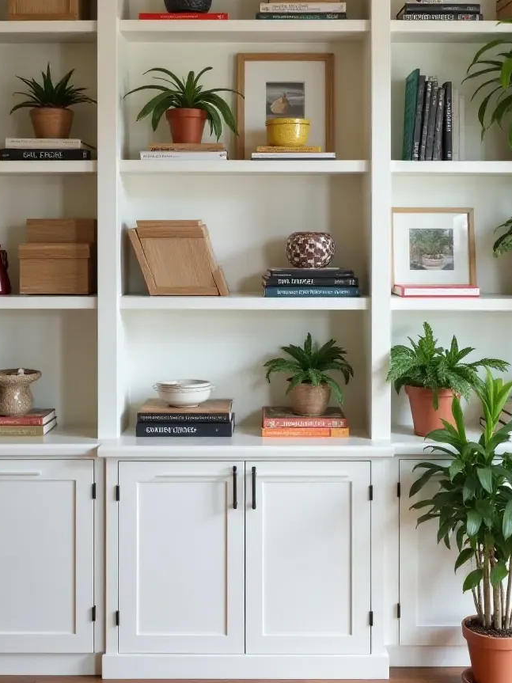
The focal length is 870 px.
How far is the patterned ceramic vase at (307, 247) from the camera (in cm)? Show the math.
Endpoints: (285, 249), (335, 249)
Actual span ≈ 18.0 cm
Span in pixels = 335 - 285 = 50 px
Depth = focal length * actual span / span in pixels = 870 * 18.0 / 50 = 313.2 cm
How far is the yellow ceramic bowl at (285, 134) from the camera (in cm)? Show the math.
Endpoints: (266, 132), (309, 132)
Actual span ≈ 15.3 cm
Span in pixels = 309 - 266 = 43 px
Depth = focal length * actual span / span in pixels = 870 * 15.3 / 43 = 309.6 cm
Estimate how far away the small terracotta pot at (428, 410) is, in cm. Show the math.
Endpoints: (424, 387), (424, 436)
Actual span ≈ 17.2 cm
Span in pixels = 436 - 387 = 49 px
Depth = focal length * actual span / span in pixels = 870 * 17.2 / 49 = 305.4 cm
